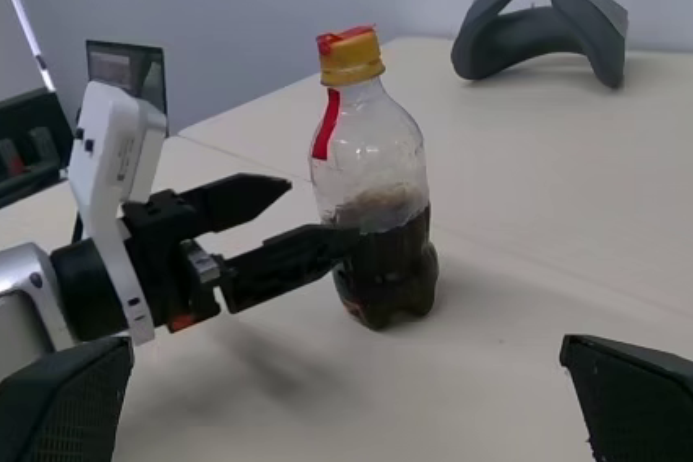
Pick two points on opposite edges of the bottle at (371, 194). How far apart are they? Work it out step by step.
True size ≈ 15.7 cm
Edge pixels: (351, 29), (388, 326)
Size in pixels = sqrt((388 - 351)^2 + (326 - 29)^2) = 299 px
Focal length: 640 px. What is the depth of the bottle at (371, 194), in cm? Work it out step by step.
Depth = focal length * true size / size in pixels = 640 * 15.7 / 299 = 33.6 cm
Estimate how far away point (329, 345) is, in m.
0.363
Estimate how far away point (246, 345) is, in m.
0.379
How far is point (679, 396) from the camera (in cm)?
7.3
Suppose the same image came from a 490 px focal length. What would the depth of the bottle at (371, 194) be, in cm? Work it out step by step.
Depth = focal length * true size / size in pixels = 490 * 15.7 / 299 = 25.7 cm
